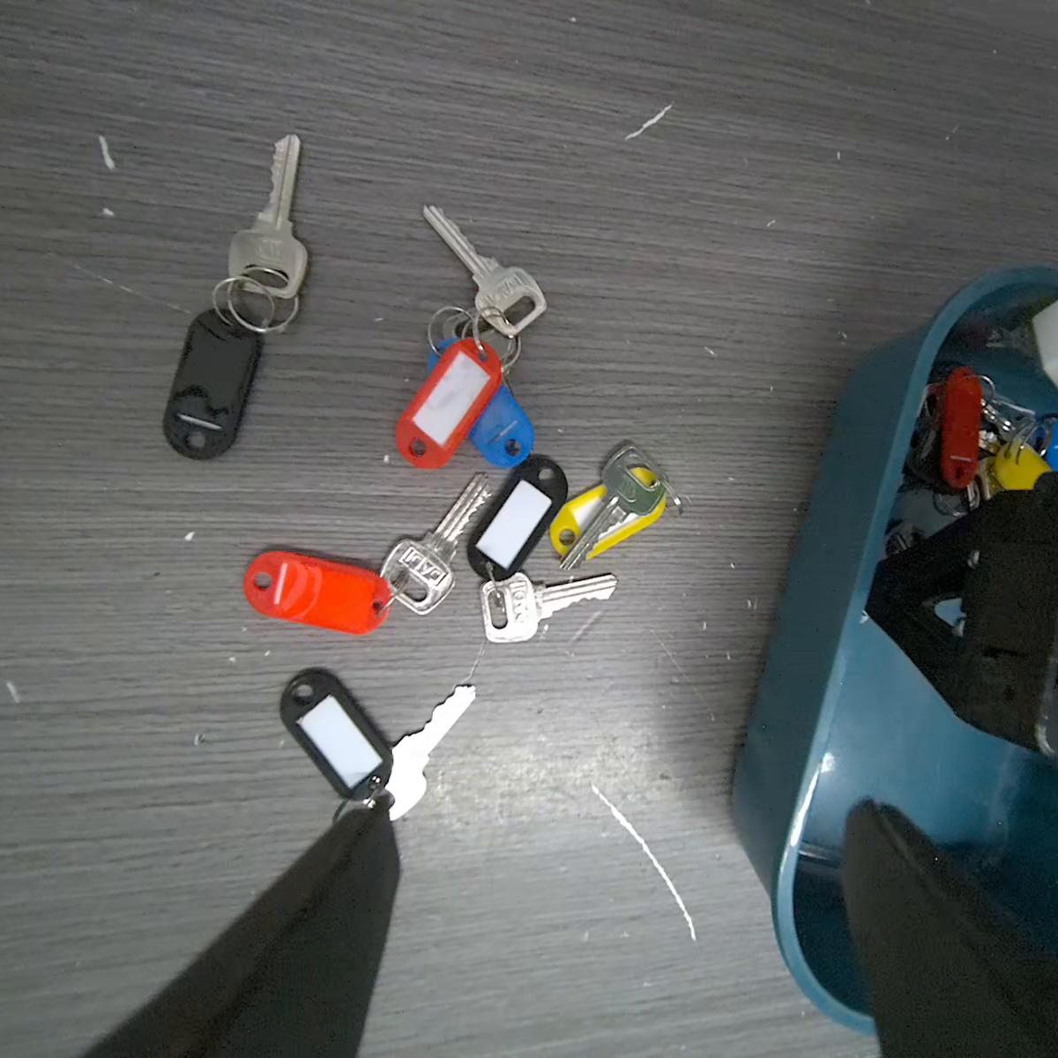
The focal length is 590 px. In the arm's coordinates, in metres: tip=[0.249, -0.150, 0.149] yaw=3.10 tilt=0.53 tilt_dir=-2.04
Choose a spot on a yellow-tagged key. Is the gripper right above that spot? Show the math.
Yellow-tagged key: pixel (567, 526)
Where the gripper would land: (523, 653)
Gap right in the picture ≈ 0.017 m
Gap up in the picture ≈ 0.046 m
Picture right, in the arm's axes = (cos(yaw), sin(yaw)) = (cos(3.10), sin(3.10)) = (-0.999, 0.042)
Picture up, in the arm's axes = (-sin(yaw), cos(yaw)) = (-0.042, -0.999)
Move = gap right * picture right + gap up * picture up = 0.017 * (-0.999, 0.042) + 0.046 * (-0.042, -0.999) = (-0.019, -0.045) m
New position = tip + move = (0.249, -0.150) + (-0.019, -0.045) = (0.230, -0.195) m
Distance to move = sqrt((-0.019)^2 + (-0.045)^2) = 0.049 m
Lined up (within 0.02 m)? 0.049 >= 0.02, so no
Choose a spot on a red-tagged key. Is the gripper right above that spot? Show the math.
Red-tagged key: pixel (466, 380)
Where the gripper would land: (523, 653)
Gap right in the picture ≈ -0.021 m
Gap up in the picture ≈ 0.095 m
Picture right, in the arm's axes = (cos(yaw), sin(yaw)) = (cos(3.10), sin(3.10)) = (-0.999, 0.042)
Picture up, in the arm's axes = (-sin(yaw), cos(yaw)) = (-0.042, -0.999)
Move = gap right * picture right + gap up * picture up = -0.021 * (-0.999, 0.042) + 0.095 * (-0.042, -0.999) = (0.017, -0.096) m
New position = tip + move = (0.249, -0.150) + (0.017, -0.096) = (0.266, -0.246) m
Distance to move = sqrt(0.017^2 + (-0.096)^2) = 0.097 m
Lined up (within 0.02 m)? 0.097 >= 0.02, so no
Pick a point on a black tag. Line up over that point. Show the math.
Black tag: pixel (219, 350)
Where the gripper would land: (523, 653)
Gap right in the picture ≈ -0.102 m
Gap up in the picture ≈ 0.103 m
Picture right, in the arm's axes = (cos(yaw), sin(yaw)) = (cos(3.10), sin(3.10)) = (-0.999, 0.042)
Picture up, in the arm's axes = (-sin(yaw), cos(yaw)) = (-0.042, -0.999)
Move = gap right * picture right + gap up * picture up = -0.102 * (-0.999, 0.042) + 0.103 * (-0.042, -0.999) = (0.098, -0.107) m
New position = tip + move = (0.249, -0.150) + (0.098, -0.107) = (0.347, -0.257) m
Distance to move = sqrt(0.098^2 + (-0.107)^2) = 0.145 m
Lined up before moving (within 0.02 m)? 0.145 >= 0.02, so no
